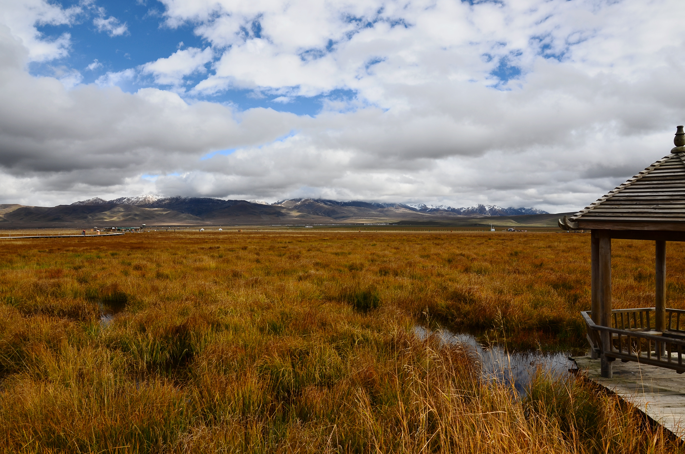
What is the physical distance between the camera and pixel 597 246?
22.5 ft

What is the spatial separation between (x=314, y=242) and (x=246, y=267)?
28.7 m

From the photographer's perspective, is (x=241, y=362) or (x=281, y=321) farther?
(x=281, y=321)

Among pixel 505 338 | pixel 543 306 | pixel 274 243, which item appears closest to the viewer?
pixel 505 338

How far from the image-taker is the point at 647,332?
6.90m

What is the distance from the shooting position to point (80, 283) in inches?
551

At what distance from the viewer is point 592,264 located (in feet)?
22.1

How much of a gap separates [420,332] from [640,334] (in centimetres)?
441

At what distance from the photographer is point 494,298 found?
34.3ft

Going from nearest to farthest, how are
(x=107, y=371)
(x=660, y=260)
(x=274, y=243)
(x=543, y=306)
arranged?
(x=107, y=371) → (x=660, y=260) → (x=543, y=306) → (x=274, y=243)

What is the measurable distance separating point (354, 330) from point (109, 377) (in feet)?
14.9

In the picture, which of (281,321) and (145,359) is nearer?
(145,359)

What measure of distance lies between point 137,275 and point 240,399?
14.2 metres

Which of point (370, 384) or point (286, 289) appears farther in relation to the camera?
point (286, 289)

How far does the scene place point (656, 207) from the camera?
5438mm

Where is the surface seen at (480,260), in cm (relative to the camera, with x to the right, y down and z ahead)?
(918, 220, 2170)

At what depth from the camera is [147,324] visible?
25.7ft

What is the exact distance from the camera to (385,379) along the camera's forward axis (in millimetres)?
5121

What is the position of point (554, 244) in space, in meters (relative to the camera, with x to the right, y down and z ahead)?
(23.95, 1.94, 36.66)

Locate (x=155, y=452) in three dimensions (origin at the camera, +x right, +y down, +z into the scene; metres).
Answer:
(-2.04, 2.46, 3.55)

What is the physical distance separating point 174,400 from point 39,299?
31.6ft

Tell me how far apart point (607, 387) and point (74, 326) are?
11.0m

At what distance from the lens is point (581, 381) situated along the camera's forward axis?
5426mm
